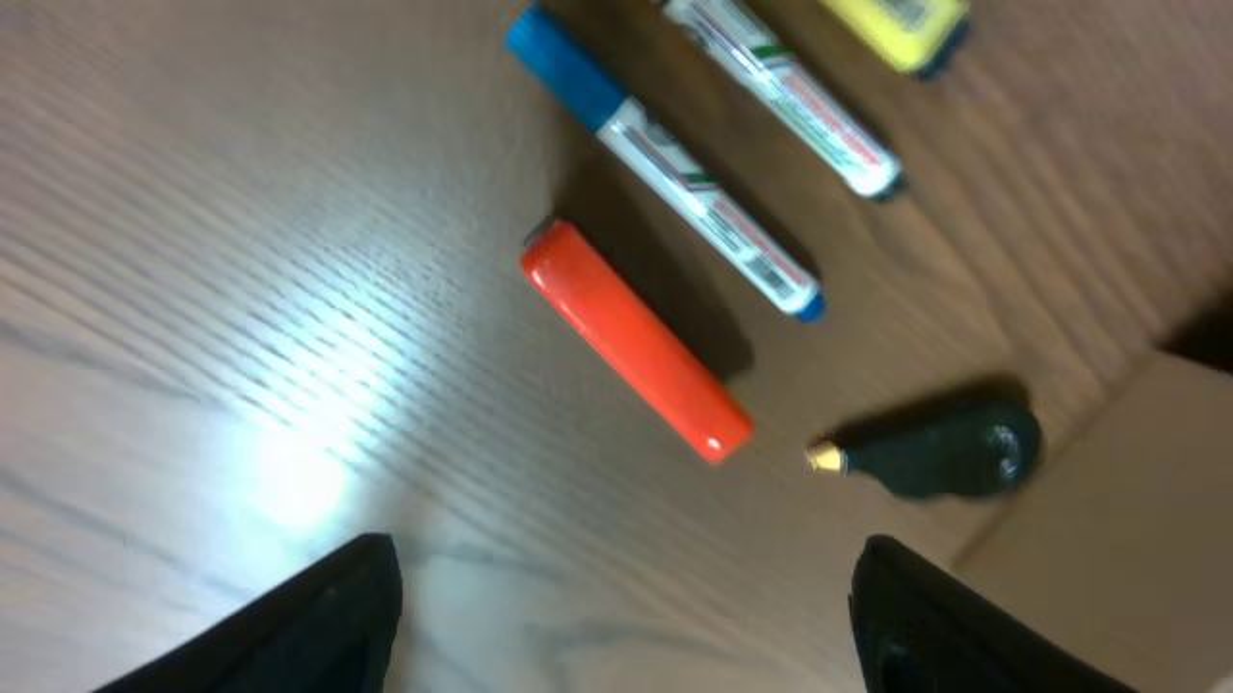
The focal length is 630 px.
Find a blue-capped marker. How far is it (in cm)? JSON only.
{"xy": [546, 49], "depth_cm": 18.4}
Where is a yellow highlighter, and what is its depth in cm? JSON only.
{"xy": [914, 29], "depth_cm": 19.4}
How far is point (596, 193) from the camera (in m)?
0.211
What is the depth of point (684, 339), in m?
0.235
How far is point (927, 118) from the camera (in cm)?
22.0
